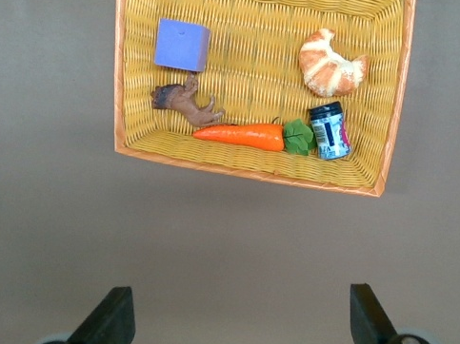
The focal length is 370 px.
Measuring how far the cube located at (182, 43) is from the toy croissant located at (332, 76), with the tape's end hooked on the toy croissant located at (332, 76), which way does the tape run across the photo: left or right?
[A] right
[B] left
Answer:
[B] left
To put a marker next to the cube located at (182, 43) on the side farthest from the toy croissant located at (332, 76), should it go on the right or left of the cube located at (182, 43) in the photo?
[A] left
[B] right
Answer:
[A] left
